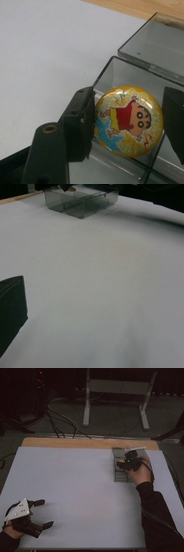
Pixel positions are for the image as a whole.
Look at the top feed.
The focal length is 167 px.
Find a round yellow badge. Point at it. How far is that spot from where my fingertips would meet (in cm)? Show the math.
Where the fingertips would meet: at (124, 101), depth ≈ 11.2 cm
Round yellow badge: at (127, 121), depth ≈ 8.5 cm
Ahead = object depth − fingertip depth = 8.5 − 11.2 = -2.7 cm
Right of the fingertips ≈ -0.1 cm
Down from the fingertips ≈ 0.9 cm
Straight-line distance = √(ahead² + right² + down²) = √((-2.7)² + (-0.1)² + 0.9²) = 2.8 cm
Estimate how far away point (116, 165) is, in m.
0.139
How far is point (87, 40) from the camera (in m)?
0.204
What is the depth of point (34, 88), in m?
0.177
